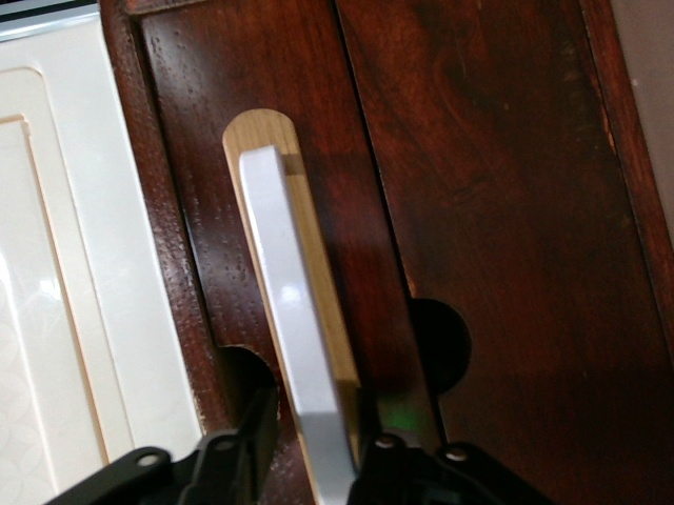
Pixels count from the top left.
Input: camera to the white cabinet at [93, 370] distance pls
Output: approx. 16.7 centimetres
